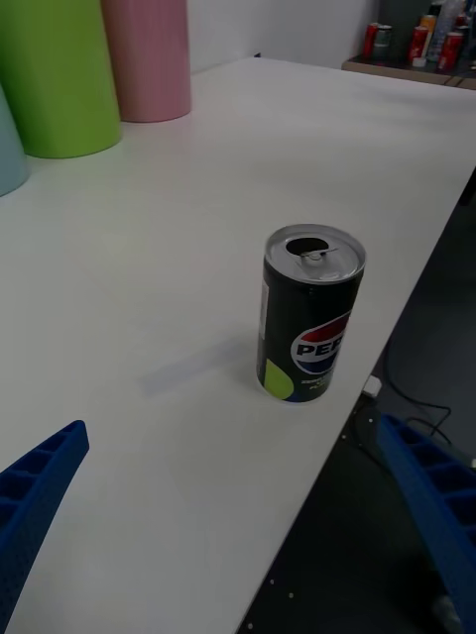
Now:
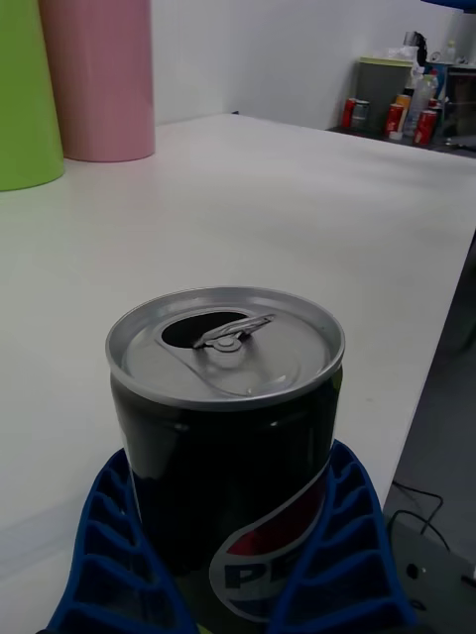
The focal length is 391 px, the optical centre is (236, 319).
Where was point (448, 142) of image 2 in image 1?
[473, 65]
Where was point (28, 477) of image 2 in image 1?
[173, 341]
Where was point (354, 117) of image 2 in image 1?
[376, 44]
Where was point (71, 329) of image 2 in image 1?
[170, 260]
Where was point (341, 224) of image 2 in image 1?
[358, 170]
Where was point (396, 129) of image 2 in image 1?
[419, 55]
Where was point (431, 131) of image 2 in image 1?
[457, 54]
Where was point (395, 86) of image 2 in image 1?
[420, 6]
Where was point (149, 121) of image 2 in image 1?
[187, 80]
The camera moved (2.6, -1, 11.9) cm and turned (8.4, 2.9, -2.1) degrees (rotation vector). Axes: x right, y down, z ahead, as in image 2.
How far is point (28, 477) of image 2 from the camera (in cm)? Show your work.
Match in image 1: (173, 341)
Lens distortion: small
Corrected for the turn = (173, 341) rotated by (-8.4, -2.9, 2.1) degrees = (149, 397)
Shift in x = 149 - 28 = 121 px
Pixels from centre = 149 - 236 = -87 px
Depth = (focal length * move right - pixels from centre * move ahead) / shift = (391 * 2.6 - (-87) * 11.9) / 121 = (1016.6 - (-1035.3)) / 121 = 2051.9 / 121 = 17.0 cm
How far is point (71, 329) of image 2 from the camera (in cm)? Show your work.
Match in image 1: (170, 260)
Lens distortion: small
Corrected for the turn = (170, 260) rotated by (-8.4, -2.9, 2.1) degrees = (151, 315)
Shift in x = 151 - 71 = 80 px
Pixels from centre = 151 - 236 = -85 px
Depth = (focal length * move right - pixels from centre * move ahead) / shift = (391 * 2.6 - (-85) * 11.9) / 80 = (1016.6 - (-1011.5)) / 80 = 2028.1 / 80 = 25.4 cm
